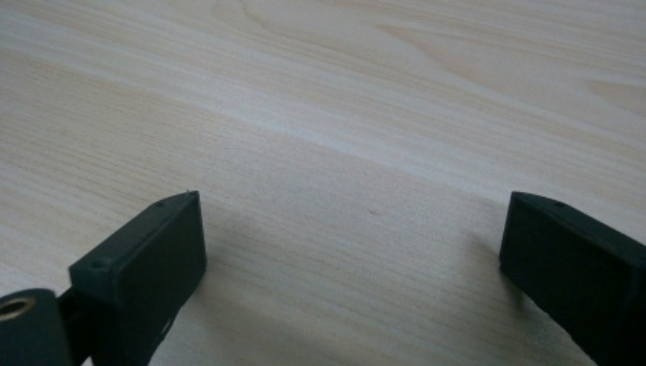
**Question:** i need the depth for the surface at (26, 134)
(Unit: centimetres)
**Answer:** Approximately 12.2 centimetres.

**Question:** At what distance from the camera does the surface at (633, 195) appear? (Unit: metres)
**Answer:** Approximately 0.109 metres.

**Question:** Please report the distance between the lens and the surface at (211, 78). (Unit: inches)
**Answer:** Approximately 5.3 inches.

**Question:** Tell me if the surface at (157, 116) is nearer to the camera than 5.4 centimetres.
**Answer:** No.

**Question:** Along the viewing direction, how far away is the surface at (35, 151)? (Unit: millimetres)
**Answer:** Approximately 118 millimetres.

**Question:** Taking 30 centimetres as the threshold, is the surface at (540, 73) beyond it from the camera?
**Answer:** No.

